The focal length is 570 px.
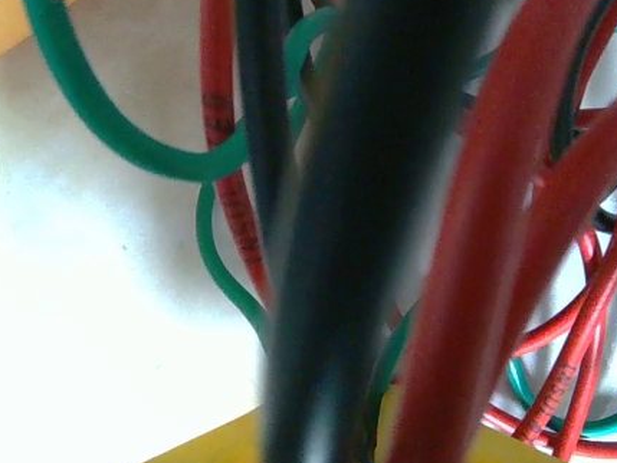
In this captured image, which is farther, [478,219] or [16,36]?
[16,36]

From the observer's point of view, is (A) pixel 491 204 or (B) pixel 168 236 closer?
(A) pixel 491 204

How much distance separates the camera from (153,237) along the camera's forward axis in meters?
0.11

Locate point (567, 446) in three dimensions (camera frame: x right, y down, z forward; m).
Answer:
(0.049, 0.041, 0.105)

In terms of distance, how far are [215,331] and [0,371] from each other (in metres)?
0.04

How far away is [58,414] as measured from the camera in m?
0.11

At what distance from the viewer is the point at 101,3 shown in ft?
0.39

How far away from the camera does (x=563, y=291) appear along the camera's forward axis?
0.370 ft

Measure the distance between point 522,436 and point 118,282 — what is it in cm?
8.1

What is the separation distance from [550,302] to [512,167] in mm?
82

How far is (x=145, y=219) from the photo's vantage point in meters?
0.11

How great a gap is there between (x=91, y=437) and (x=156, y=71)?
0.07 metres

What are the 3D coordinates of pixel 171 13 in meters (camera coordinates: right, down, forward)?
(-0.029, -0.046, 0.119)

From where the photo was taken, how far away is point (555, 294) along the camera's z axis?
0.370 ft

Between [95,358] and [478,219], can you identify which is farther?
[95,358]

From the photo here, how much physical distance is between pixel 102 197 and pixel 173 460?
2.33 inches

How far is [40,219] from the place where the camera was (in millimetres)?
111

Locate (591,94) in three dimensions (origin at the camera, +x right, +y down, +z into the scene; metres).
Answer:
(0.063, -0.030, 0.120)

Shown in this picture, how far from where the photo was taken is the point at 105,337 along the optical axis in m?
0.11

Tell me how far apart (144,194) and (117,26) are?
0.04 m

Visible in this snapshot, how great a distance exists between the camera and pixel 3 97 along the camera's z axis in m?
0.12
